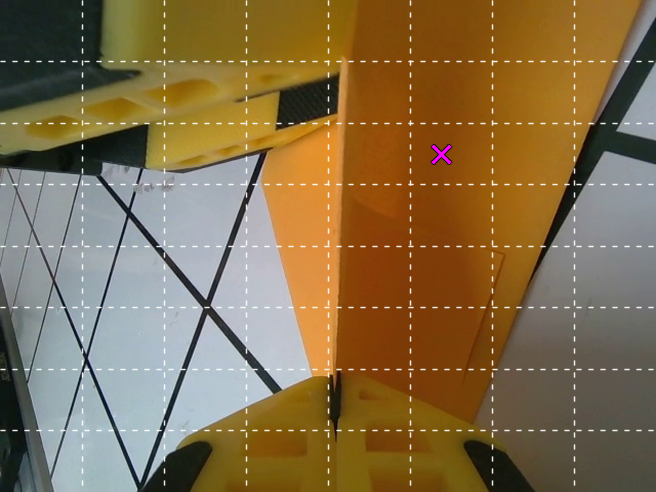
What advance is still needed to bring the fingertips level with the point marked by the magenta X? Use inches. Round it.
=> 1 inch.
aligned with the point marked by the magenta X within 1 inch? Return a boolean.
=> False
